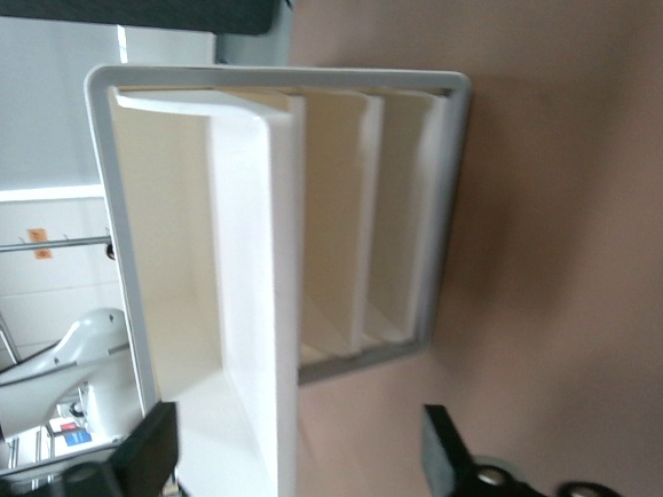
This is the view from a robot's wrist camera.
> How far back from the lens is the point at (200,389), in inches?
Estimated at 16.2 inches.
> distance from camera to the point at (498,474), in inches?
It's about 4.1 inches away.
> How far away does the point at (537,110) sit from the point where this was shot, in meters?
The point at (537,110) sits about 0.327 meters away.
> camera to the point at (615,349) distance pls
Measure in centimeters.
Roughly 28.8 centimeters.
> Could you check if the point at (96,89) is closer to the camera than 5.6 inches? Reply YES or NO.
NO
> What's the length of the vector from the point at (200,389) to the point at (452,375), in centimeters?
Somewhere around 24.8 centimeters.
